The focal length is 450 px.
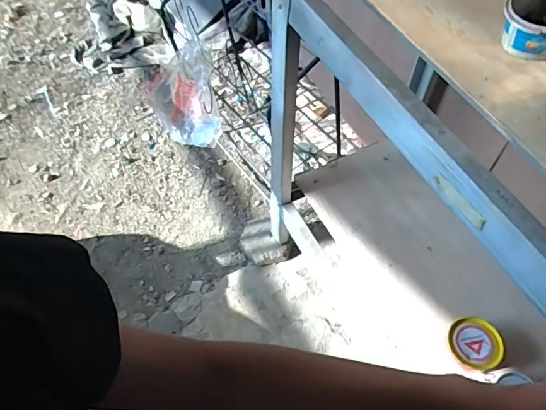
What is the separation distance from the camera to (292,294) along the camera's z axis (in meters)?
1.660

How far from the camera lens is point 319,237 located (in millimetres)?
1828

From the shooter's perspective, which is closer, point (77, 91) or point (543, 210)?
point (543, 210)

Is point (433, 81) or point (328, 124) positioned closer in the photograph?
point (433, 81)

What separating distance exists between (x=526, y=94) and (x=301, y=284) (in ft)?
3.827

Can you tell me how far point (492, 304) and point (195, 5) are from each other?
1830 mm

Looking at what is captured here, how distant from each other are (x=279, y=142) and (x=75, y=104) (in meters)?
1.499

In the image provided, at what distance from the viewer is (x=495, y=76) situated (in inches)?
25.81

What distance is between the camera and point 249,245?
5.802 feet

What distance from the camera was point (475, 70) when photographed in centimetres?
65.2

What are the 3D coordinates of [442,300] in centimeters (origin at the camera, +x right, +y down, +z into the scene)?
(51.5, 29.1, 136.9)

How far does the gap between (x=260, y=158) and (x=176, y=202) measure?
42.0cm

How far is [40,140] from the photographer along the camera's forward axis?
2212 mm

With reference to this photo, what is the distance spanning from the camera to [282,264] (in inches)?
68.16

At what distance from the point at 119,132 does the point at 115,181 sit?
31.8cm

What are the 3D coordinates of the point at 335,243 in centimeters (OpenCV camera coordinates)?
(23.8, 14.8, 172.3)

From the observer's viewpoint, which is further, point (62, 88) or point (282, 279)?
point (62, 88)

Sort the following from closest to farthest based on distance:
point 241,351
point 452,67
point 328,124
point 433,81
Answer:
point 241,351 → point 452,67 → point 433,81 → point 328,124

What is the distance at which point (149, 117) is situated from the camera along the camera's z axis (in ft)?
7.482

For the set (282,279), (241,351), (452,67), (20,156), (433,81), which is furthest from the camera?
(20,156)

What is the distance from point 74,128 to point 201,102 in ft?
3.473

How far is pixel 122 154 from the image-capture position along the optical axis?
2.172 m

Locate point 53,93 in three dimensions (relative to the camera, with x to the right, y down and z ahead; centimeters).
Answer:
(-115.9, -58.7, 237.4)
